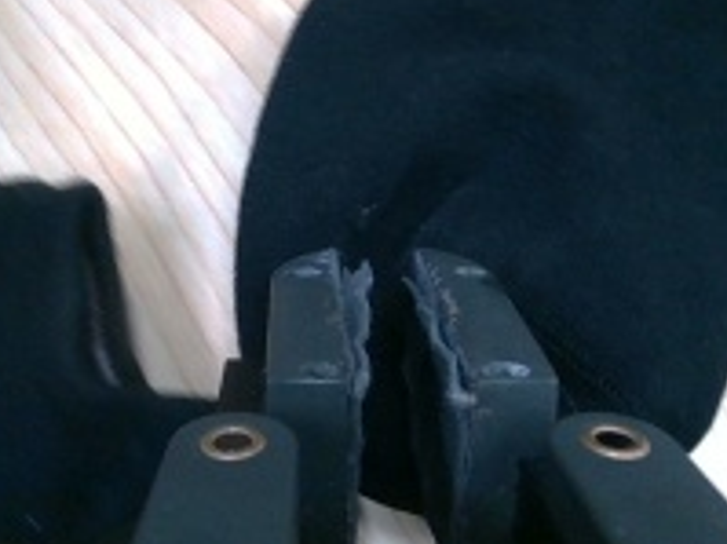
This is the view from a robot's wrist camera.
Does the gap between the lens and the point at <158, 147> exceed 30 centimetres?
no
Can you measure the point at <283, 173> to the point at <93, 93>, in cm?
around 5.3 centimetres
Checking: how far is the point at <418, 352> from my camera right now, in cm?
around 8.9 centimetres
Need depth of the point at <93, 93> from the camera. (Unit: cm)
around 14.3 centimetres
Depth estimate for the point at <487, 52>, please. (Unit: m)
around 0.116 metres
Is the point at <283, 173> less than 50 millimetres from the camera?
no
